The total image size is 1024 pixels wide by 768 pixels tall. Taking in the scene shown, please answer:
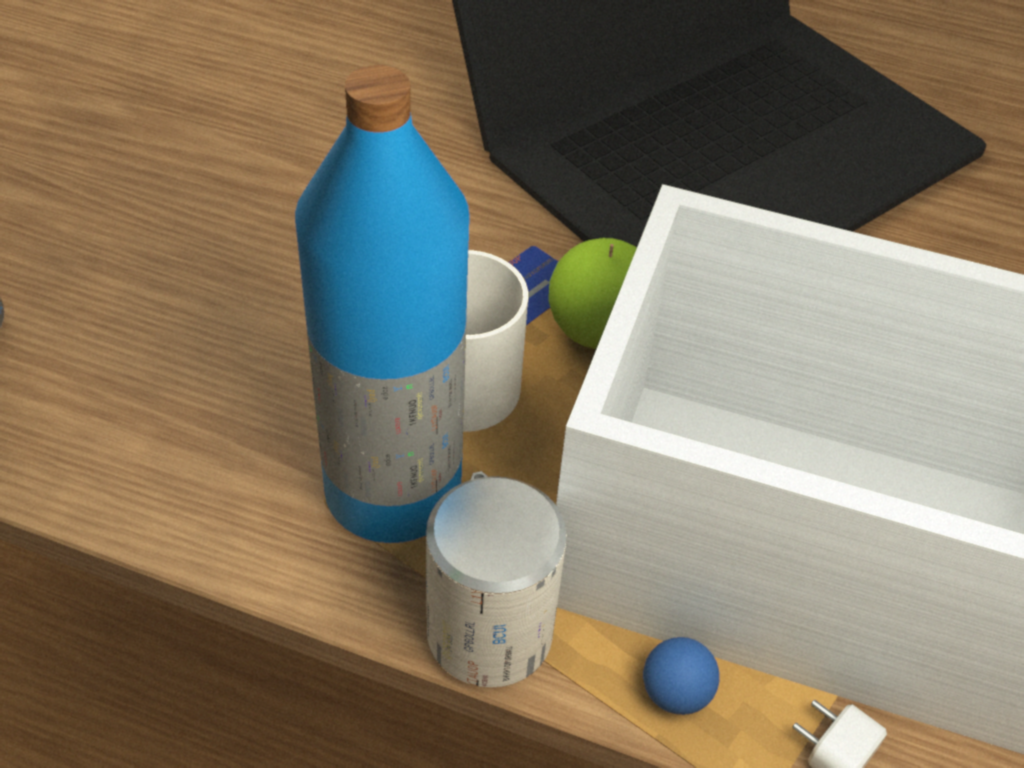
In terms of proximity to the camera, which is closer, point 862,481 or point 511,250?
point 862,481

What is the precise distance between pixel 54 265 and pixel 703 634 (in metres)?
0.544

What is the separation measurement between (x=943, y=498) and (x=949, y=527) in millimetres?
232

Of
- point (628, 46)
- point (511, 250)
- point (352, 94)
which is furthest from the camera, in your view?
point (628, 46)

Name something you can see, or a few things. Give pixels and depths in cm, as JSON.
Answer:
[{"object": "laptop", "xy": [694, 112], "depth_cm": 107.4}, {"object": "ball", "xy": [681, 675], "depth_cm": 69.5}]

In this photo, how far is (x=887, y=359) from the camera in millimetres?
789

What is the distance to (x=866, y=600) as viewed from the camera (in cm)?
66.2

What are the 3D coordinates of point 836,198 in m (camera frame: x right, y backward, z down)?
(0.258, -1.009, -0.147)

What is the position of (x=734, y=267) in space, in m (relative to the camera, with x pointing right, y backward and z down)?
(0.136, -0.776, -0.071)

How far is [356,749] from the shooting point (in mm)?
1400

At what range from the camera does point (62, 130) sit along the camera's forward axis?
1039 mm

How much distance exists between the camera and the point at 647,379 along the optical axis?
0.873 meters

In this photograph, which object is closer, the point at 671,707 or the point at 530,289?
the point at 671,707

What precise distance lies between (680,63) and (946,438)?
1.493ft

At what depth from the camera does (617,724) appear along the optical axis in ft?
2.359

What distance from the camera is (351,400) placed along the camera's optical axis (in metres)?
0.691

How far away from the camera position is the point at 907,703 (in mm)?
718

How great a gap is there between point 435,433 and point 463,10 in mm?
400
